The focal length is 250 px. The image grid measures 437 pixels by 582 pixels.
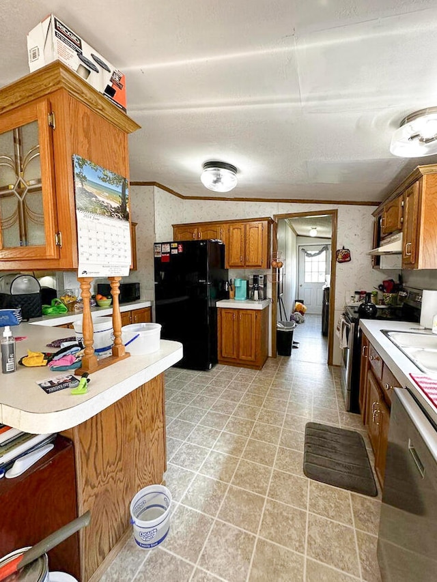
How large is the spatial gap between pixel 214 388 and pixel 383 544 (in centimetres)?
204

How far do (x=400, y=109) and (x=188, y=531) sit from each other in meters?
2.68

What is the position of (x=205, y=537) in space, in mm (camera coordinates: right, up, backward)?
(-67, -1309, -1314)

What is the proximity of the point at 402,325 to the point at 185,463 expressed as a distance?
211 centimetres

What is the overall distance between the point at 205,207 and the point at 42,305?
277cm

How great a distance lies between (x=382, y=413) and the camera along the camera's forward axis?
161 cm

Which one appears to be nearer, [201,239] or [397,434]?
[397,434]

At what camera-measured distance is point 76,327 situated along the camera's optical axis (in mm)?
1318

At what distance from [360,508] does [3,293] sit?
3.52m

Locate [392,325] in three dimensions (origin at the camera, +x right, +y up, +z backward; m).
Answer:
(1.54, -0.30, -2.18)

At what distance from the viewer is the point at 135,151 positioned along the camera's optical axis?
246 cm

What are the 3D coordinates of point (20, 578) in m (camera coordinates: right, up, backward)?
(-0.61, -0.89, -0.77)

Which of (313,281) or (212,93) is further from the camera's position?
(313,281)

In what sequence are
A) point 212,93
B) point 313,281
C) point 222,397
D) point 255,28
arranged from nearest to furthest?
1. point 255,28
2. point 212,93
3. point 222,397
4. point 313,281

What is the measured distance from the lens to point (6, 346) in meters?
1.10

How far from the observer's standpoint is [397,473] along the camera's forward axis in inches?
39.5

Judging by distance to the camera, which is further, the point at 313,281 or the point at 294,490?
the point at 313,281

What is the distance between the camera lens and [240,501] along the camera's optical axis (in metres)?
1.52

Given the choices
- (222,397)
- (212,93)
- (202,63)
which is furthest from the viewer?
(222,397)

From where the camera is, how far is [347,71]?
3.92ft

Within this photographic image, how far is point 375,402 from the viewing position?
177 cm

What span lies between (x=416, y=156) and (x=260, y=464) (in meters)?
2.42

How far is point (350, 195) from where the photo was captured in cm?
312
